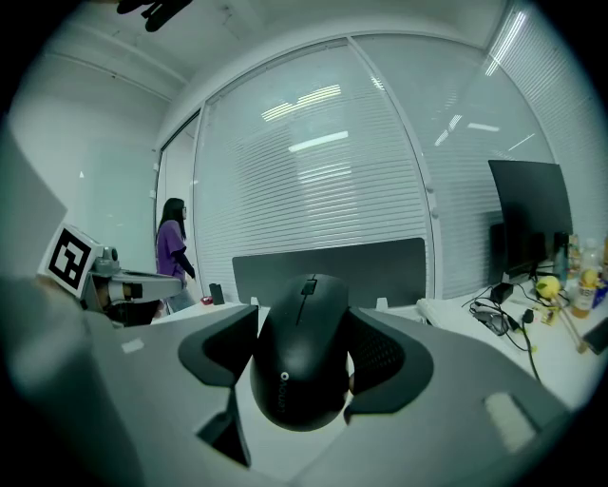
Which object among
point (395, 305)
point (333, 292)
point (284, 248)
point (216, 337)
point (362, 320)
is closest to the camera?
point (216, 337)

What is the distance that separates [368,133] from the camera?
46.6 cm

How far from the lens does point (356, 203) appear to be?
0.490 meters

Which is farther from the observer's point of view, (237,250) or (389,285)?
(237,250)

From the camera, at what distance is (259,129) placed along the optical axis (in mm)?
634

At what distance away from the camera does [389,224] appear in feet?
1.485

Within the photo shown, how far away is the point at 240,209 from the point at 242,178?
0.529 feet

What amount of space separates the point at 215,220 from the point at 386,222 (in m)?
0.834

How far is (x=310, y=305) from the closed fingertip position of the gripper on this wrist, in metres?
0.015

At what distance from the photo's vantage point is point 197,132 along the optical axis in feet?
2.703

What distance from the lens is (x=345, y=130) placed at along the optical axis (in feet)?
1.623

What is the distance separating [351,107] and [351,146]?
0.678 feet

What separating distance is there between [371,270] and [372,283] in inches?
1.85

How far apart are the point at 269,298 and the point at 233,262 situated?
0.245 metres

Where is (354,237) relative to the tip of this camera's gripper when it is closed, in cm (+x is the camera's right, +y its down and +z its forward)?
(18.8, -5.0, 38.7)

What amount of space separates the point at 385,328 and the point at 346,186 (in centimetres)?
50.8

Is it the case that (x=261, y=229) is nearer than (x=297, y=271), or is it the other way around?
(x=297, y=271)

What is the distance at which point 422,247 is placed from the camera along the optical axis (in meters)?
0.388

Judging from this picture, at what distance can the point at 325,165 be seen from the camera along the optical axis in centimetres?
52.6

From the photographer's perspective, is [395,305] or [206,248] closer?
[395,305]

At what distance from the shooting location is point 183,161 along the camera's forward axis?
1696 mm

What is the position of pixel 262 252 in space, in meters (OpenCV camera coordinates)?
(-0.183, 0.071, 0.622)

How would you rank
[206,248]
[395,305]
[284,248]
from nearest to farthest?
1. [395,305]
2. [284,248]
3. [206,248]

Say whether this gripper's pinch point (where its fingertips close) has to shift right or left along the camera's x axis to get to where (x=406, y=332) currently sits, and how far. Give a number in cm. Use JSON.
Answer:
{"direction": "right", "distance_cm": 5.9}

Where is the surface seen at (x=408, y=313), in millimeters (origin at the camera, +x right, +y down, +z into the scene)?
(346, 253, 376)

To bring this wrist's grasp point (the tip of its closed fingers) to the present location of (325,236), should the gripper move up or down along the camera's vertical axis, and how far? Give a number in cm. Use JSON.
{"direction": "up", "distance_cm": 5.4}

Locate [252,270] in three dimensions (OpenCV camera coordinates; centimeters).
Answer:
(-23.0, 15.2, 61.0)
